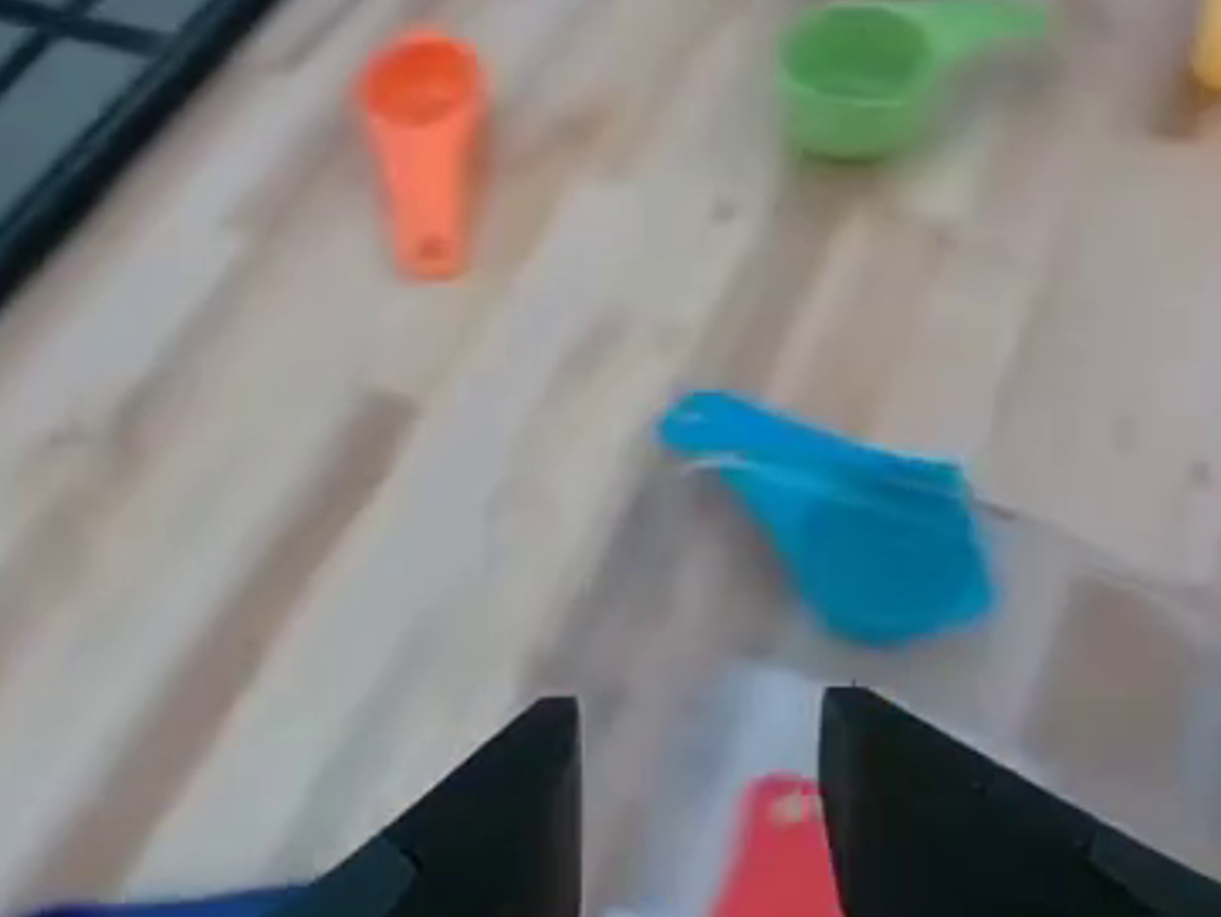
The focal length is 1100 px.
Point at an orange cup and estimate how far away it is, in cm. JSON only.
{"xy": [424, 86], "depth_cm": 54.4}
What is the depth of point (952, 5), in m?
0.51
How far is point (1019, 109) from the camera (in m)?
0.52
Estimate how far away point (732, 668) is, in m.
0.40
